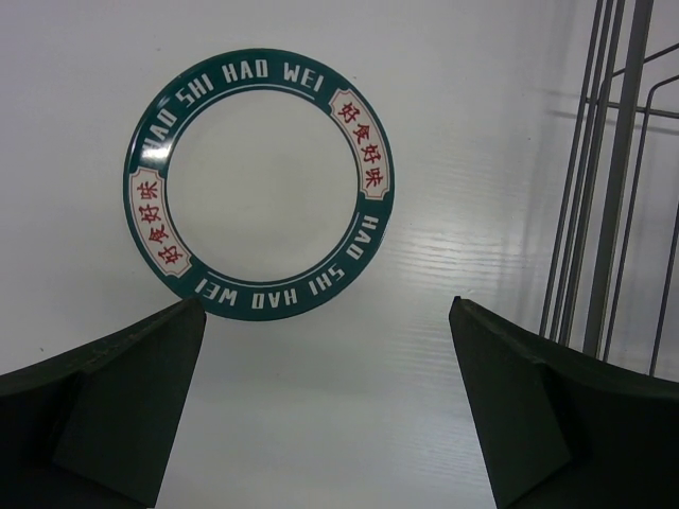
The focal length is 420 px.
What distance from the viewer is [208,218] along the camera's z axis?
28.7 centimetres

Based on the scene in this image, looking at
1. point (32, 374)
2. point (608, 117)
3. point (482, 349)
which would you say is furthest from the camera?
point (608, 117)

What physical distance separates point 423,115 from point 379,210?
72 mm

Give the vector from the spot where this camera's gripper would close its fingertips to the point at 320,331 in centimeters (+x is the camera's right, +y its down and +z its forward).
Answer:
(-0.9, 3.4, 13.6)

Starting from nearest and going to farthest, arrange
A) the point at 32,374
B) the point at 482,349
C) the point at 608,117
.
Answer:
1. the point at 32,374
2. the point at 482,349
3. the point at 608,117

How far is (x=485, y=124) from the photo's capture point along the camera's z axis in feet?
0.93

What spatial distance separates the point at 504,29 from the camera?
283 mm

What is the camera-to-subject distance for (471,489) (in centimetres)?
28.4

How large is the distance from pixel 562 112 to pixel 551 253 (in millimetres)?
97

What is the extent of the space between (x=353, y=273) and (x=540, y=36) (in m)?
0.21

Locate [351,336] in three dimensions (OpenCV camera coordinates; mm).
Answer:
(6, 56, 285)

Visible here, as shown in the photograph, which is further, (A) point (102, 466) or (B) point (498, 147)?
(B) point (498, 147)

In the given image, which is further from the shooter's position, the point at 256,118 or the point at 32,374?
the point at 256,118

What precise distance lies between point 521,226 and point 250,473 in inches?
9.94

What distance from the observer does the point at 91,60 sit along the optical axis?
0.958 ft

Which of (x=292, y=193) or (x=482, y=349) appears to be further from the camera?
(x=292, y=193)

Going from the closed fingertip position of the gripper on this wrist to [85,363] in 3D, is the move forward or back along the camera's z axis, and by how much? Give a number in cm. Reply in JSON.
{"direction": "back", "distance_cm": 6.3}

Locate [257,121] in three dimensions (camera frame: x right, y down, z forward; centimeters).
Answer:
(-6.0, -9.2, 28.6)

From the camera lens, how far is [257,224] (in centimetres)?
28.6

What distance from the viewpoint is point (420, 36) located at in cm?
28.4

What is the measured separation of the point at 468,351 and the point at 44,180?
31.2 cm

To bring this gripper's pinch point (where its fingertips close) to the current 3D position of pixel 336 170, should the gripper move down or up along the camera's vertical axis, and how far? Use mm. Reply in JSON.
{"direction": "up", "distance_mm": 76}

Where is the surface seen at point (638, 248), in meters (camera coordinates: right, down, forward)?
(0.199, -0.004, 0.277)

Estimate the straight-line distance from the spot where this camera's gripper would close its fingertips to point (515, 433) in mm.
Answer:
75

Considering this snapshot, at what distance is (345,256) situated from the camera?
0.28 metres

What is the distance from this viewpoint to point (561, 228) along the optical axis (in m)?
0.28

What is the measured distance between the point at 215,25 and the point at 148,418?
27.6 centimetres
